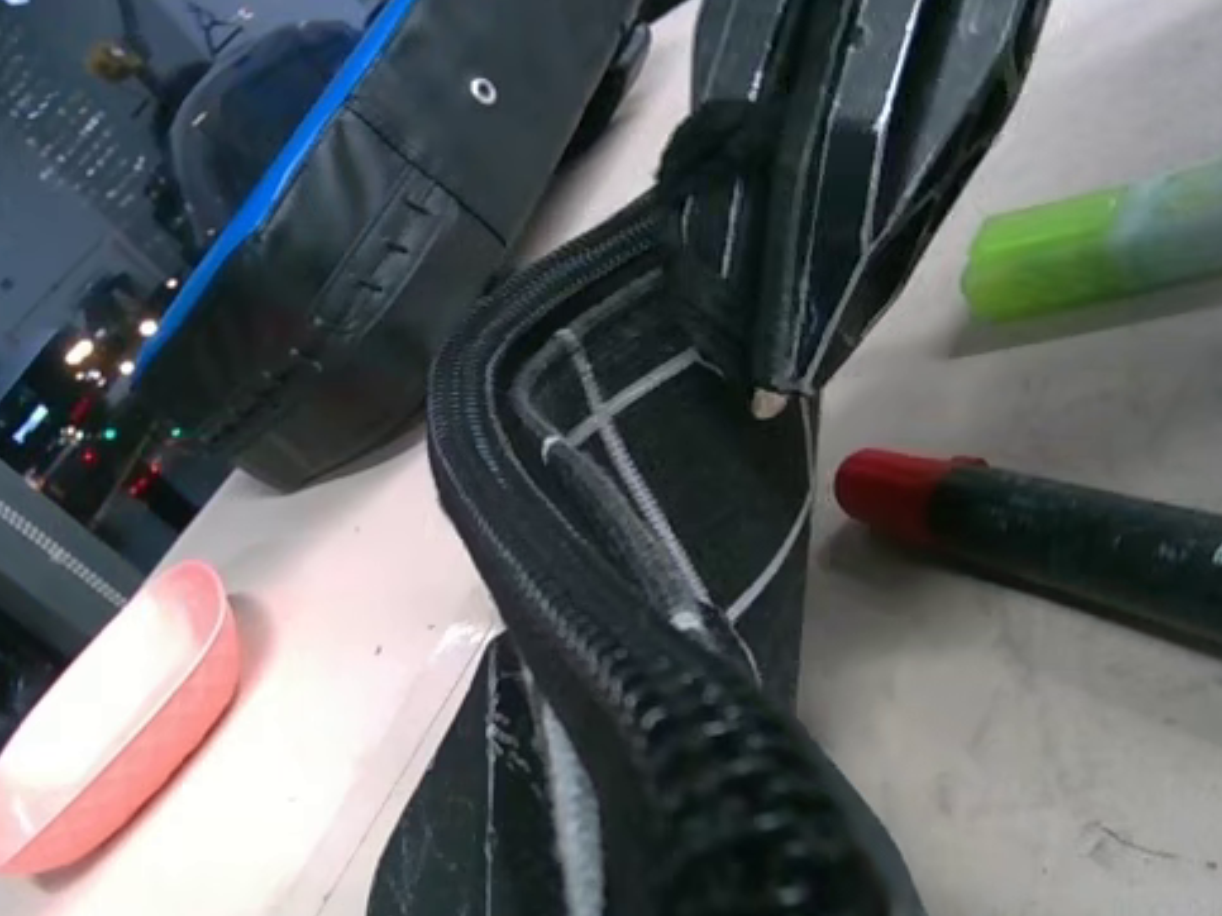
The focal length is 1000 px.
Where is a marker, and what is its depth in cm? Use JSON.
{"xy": [1205, 578], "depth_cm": 14.0}
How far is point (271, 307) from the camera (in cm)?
41.8
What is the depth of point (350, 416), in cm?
46.4
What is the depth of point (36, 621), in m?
0.881
